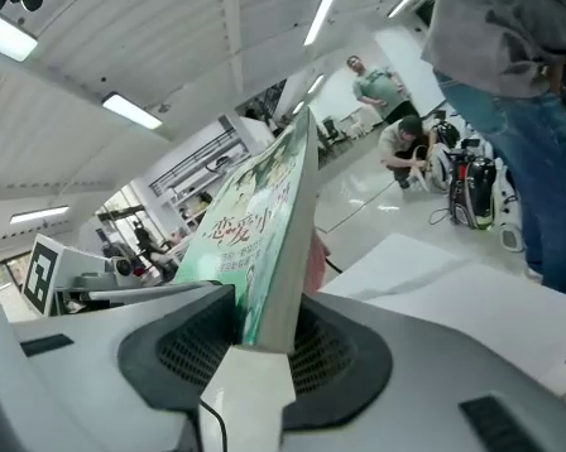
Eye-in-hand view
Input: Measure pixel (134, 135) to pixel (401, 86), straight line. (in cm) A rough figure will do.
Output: about 419 centimeters
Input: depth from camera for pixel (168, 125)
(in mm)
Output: about 2935 millimeters
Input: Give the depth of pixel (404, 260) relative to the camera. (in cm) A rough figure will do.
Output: about 67 centimeters
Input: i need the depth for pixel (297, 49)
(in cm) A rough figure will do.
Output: about 295 centimeters
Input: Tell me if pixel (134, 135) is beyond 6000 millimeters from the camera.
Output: no
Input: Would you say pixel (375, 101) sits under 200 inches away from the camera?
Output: yes
